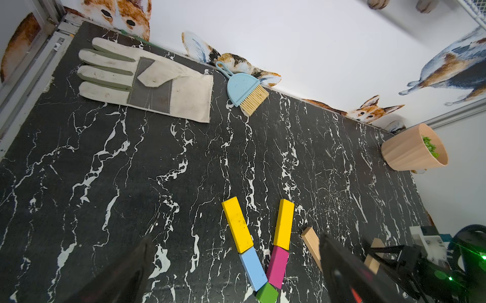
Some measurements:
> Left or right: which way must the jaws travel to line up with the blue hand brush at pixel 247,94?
right
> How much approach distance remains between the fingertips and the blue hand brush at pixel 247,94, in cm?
39.8 centimeters
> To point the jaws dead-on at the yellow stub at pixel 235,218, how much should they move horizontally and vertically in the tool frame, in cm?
0.4 centimeters left, 16.7 centimeters down
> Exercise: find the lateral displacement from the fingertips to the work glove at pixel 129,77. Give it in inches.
8.5 inches left
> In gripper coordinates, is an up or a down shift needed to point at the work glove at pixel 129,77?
up
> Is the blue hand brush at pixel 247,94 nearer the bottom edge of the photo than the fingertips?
no
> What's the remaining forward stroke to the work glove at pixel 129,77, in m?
0.301 meters
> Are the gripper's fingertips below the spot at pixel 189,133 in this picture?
yes
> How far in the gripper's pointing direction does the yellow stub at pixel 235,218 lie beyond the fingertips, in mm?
166 millimeters
